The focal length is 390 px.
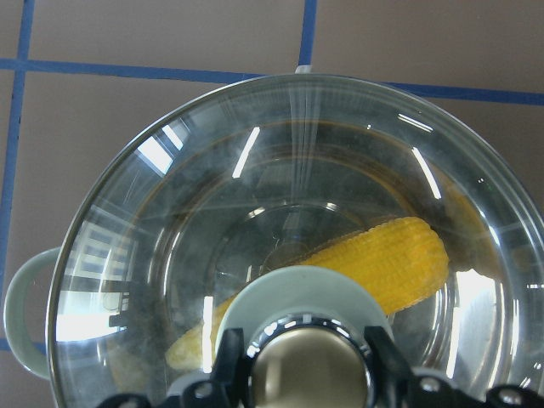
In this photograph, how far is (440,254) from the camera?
0.223 meters

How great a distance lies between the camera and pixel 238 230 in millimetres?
258

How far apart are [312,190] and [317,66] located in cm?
12.7

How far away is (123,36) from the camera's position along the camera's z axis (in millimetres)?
332

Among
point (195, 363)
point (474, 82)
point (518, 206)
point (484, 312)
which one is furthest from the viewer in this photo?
point (474, 82)

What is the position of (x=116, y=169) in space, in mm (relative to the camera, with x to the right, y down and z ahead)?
(-82, -16, 202)

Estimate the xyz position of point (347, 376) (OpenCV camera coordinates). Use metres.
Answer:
(0.023, 0.057, 0.128)

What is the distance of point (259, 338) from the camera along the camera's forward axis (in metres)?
0.137

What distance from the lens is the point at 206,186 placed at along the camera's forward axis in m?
0.236

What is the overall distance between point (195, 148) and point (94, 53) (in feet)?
0.614

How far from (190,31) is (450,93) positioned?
0.220m

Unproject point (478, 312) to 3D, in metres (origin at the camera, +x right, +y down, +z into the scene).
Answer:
(0.110, 0.061, 0.214)

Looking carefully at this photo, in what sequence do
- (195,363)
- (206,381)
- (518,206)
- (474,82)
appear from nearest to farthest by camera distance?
(206,381) → (518,206) → (195,363) → (474,82)

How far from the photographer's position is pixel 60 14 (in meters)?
0.336

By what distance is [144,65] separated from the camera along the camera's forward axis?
0.330 metres

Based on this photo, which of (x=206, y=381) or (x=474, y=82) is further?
(x=474, y=82)

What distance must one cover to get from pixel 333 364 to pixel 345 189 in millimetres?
135

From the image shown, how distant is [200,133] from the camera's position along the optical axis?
0.212m

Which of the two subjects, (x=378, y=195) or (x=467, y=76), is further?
(x=467, y=76)

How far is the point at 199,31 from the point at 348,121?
0.616 ft

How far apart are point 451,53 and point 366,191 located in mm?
162

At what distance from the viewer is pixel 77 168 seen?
32.9 centimetres
